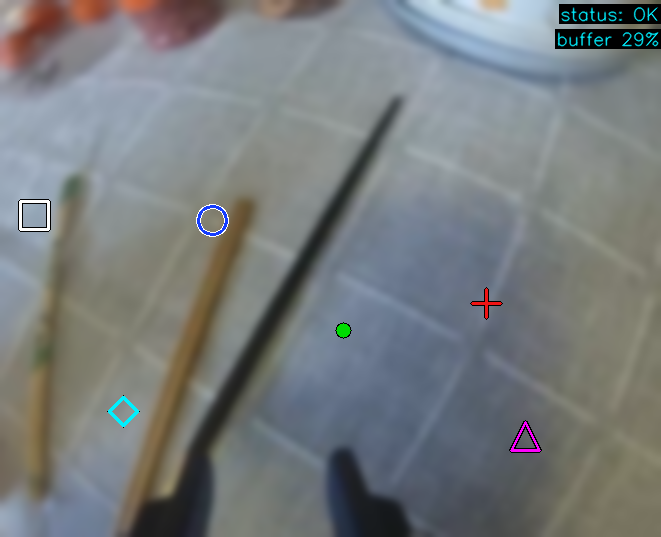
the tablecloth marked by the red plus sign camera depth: 0.179 meters
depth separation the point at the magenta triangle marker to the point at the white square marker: 0.078 meters
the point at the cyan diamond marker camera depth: 0.184 meters
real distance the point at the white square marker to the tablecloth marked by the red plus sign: 0.260 meters
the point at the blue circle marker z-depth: 0.211 meters
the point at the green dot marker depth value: 0.183 meters
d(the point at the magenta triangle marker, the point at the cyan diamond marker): 0.178 meters
